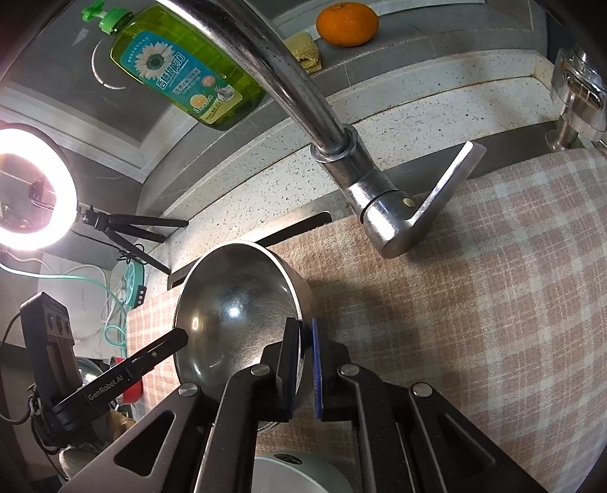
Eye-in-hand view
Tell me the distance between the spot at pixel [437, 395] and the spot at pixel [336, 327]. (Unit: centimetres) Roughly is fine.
approx. 13 centimetres
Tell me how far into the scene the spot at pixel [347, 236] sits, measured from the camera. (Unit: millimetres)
approx. 195 millimetres
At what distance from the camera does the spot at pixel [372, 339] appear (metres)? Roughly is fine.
approx. 0.17 metres
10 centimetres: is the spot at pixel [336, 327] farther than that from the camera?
yes
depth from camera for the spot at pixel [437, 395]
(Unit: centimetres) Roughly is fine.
approx. 6 centimetres
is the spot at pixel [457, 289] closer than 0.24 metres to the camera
yes
